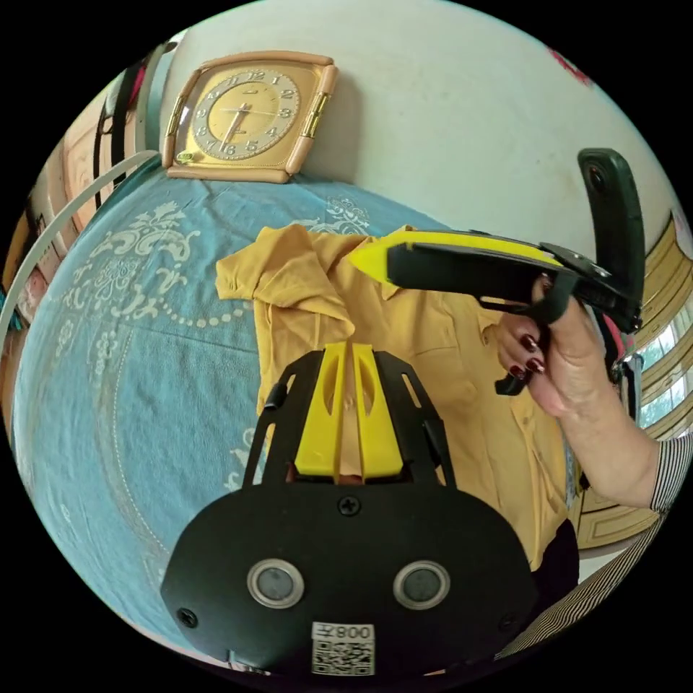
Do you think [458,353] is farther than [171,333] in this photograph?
Yes

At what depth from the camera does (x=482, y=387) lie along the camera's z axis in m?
0.299

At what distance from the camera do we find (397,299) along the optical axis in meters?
0.305

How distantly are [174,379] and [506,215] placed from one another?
94.9 cm

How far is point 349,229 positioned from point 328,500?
0.415m

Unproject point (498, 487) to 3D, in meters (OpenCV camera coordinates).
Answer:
(0.240, 0.215, 0.227)

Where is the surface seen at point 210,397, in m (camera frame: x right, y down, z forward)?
(-0.131, 0.042, 0.165)

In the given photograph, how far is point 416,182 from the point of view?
18.05 inches

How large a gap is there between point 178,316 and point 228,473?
17.6 cm

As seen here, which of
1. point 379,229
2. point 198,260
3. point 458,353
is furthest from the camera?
point 379,229

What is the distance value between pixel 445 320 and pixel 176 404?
392mm

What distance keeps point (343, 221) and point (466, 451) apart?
45.9 centimetres

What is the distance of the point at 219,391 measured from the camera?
0.170m

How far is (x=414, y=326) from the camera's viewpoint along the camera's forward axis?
0.962ft

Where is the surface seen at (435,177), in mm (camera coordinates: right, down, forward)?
(259, -518, 435)

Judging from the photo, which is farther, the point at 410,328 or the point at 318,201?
the point at 318,201

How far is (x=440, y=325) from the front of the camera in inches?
12.48

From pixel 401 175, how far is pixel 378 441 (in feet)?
2.228

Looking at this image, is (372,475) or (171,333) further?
(171,333)

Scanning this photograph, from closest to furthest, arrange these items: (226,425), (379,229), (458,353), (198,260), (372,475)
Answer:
(372,475), (226,425), (198,260), (458,353), (379,229)

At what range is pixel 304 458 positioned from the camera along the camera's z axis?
6.3cm

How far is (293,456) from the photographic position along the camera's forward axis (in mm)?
64

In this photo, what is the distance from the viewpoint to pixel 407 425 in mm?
74
